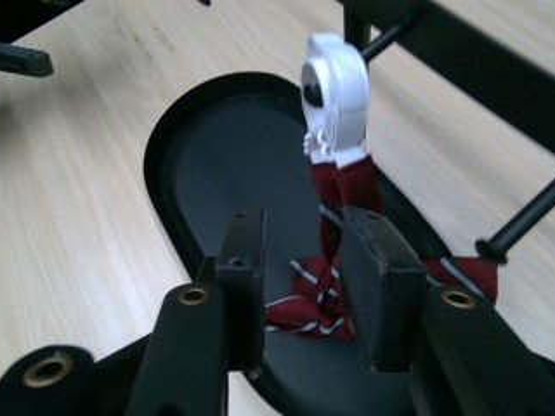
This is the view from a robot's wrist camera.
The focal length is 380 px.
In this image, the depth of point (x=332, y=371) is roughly 25.1 cm.
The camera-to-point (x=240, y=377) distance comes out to 26.0 cm.
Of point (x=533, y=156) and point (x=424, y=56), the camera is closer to point (x=424, y=56).
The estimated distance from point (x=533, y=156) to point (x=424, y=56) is 22.0 cm.
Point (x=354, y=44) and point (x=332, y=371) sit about 20.0 cm from each other.
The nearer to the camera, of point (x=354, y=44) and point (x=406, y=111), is point (x=354, y=44).
